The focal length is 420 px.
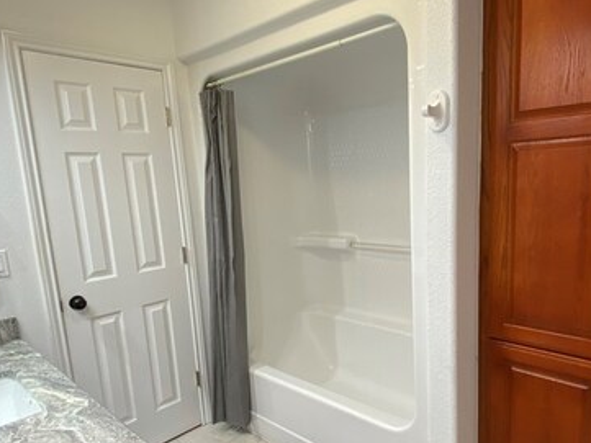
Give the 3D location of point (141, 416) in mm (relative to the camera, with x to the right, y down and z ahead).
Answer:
(-826, 1081, 2394)

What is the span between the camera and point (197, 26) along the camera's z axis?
2284 mm

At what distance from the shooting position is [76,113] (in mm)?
2187

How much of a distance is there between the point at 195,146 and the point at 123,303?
0.94 m

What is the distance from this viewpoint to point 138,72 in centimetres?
236

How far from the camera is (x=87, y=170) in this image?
2.22 metres

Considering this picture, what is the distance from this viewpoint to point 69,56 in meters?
2.16

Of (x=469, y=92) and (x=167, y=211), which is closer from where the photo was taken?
(x=469, y=92)

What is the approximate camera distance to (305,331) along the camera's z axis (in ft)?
9.75

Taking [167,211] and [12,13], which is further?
[167,211]

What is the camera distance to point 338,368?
2833 millimetres

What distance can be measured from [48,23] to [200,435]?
88.4 inches

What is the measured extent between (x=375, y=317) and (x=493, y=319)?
54.0 inches

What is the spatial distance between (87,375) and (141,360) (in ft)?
0.85

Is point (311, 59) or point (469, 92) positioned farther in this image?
point (311, 59)

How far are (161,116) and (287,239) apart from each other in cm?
111

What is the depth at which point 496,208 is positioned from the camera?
1.37 m

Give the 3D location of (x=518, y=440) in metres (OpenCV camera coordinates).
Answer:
(0.80, 0.79, 1.38)

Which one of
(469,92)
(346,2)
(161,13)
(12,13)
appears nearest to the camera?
(469,92)

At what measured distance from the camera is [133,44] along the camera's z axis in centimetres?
235

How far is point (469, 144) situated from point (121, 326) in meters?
1.94

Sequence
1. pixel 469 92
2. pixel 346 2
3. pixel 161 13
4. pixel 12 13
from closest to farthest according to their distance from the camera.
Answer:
pixel 469 92 < pixel 346 2 < pixel 12 13 < pixel 161 13

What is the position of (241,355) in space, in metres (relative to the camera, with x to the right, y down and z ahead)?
(-0.28, 0.76, 2.38)
